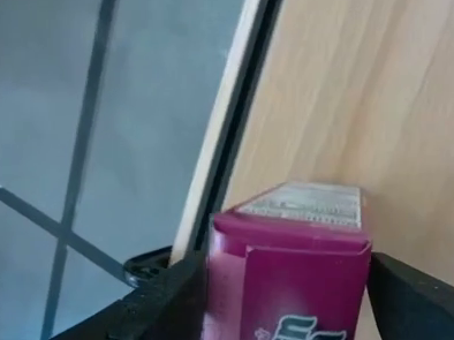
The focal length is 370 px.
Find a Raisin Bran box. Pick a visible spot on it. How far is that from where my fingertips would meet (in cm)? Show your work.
Where the fingertips would meet: pixel (289, 268), depth ≈ 11.0 cm
Raisin Bran box: pixel (286, 293), depth ≈ 9.0 cm
Forward = object depth - fingertip depth = 9.0 - 11.0 = -2.0 cm
Right of the fingertips ≈ -0.2 cm
Down from the fingertips ≈ 0.3 cm
Straight-line distance = √(forward² + right² + down²) = √((-2.0)² + (-0.2)² + 0.3²) = 2.0 cm
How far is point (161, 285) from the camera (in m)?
0.08
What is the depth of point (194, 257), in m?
0.10
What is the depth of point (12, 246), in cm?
199.8
